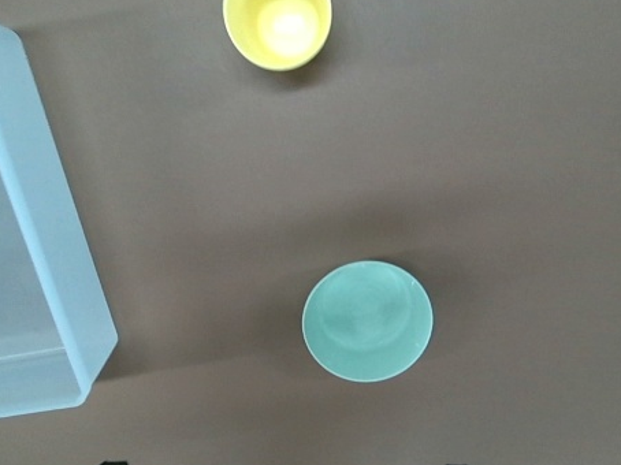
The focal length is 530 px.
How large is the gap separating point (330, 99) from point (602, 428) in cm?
45.3

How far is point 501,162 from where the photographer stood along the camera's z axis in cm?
48.7

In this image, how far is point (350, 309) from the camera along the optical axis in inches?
21.00

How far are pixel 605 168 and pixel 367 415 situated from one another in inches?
13.31

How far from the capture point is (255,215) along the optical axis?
0.505 m

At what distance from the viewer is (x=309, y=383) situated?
0.546 meters

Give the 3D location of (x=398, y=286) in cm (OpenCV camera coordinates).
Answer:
(8.8, 5.4, 52.5)

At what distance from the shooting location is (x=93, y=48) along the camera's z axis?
47.2cm

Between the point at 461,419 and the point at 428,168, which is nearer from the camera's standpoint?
the point at 428,168

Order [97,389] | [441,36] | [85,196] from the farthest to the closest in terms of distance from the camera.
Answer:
[97,389], [85,196], [441,36]

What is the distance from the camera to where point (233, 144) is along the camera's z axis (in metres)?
0.489

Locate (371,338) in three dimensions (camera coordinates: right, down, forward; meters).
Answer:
(0.063, 0.110, 0.540)

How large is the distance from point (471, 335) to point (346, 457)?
0.193m

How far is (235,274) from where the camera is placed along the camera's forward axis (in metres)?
0.519

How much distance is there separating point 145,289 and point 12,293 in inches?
5.27

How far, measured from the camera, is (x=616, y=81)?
0.468 meters

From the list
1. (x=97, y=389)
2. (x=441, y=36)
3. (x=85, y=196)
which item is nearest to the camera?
(x=441, y=36)

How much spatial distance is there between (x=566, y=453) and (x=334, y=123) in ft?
1.437

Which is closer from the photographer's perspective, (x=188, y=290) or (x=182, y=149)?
(x=182, y=149)

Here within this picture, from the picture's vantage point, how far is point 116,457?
1.883ft

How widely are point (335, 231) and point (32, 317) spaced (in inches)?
12.57

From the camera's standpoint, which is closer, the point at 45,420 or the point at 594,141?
the point at 594,141

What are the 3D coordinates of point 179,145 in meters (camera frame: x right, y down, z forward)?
(-0.118, -0.078, 0.490)
